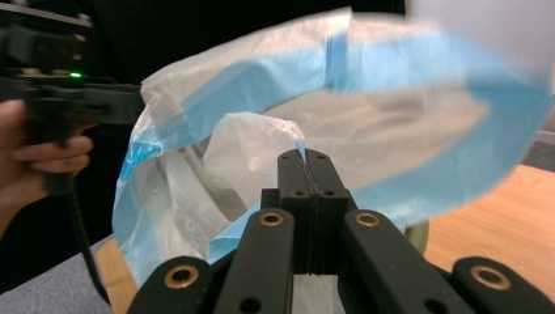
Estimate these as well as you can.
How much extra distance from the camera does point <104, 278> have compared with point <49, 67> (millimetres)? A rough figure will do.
211

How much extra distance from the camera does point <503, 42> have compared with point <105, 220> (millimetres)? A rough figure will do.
240

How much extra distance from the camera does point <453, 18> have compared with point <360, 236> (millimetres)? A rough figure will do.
1450

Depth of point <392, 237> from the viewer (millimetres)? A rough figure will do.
64

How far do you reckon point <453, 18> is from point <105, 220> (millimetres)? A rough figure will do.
1967

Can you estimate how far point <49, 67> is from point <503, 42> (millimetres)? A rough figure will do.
1835

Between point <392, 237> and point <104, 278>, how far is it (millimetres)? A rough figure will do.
521

